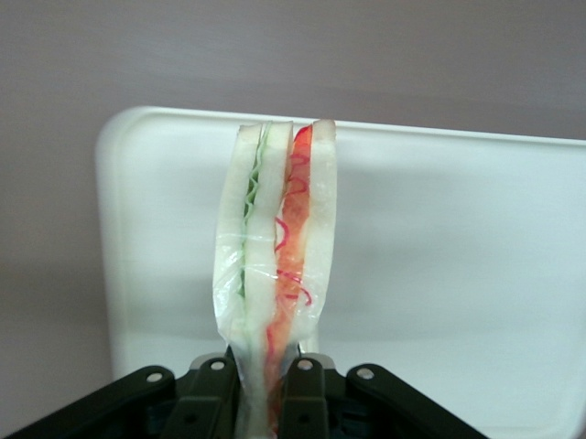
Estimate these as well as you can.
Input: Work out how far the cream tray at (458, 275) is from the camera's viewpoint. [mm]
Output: 256 millimeters.
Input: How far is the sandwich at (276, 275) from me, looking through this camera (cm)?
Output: 13.7 centimeters.
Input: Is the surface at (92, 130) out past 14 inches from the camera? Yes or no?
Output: No.
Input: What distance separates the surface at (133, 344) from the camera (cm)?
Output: 26.5 centimeters.
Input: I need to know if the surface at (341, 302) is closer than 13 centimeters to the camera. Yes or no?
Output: No.
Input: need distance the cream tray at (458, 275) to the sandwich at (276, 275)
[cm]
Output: 17.4 centimeters.
